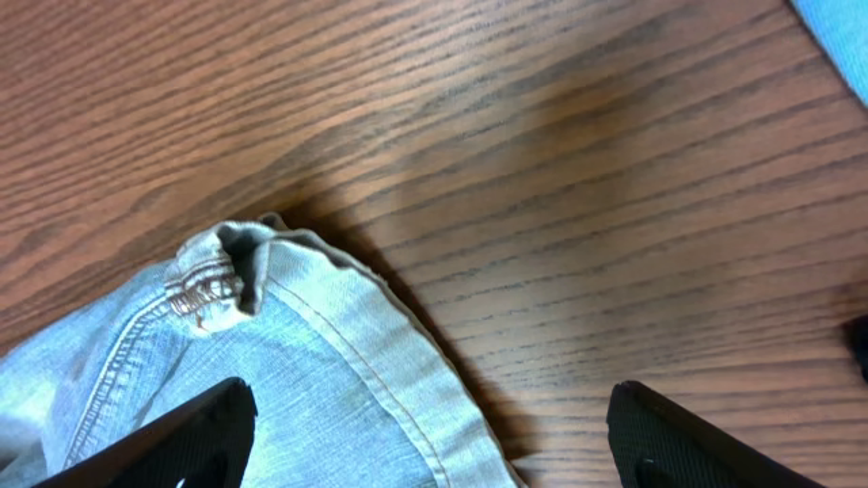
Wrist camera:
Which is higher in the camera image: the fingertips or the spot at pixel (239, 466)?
The fingertips are higher in the camera image.
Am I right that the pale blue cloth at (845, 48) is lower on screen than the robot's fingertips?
No.
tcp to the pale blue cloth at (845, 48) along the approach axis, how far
Around 5.7 centimeters to go.
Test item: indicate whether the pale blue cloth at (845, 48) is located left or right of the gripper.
Right, I think.
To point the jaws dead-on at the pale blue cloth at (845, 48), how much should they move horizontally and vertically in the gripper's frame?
You'd move 11.1 centimeters right and 7.0 centimeters up.
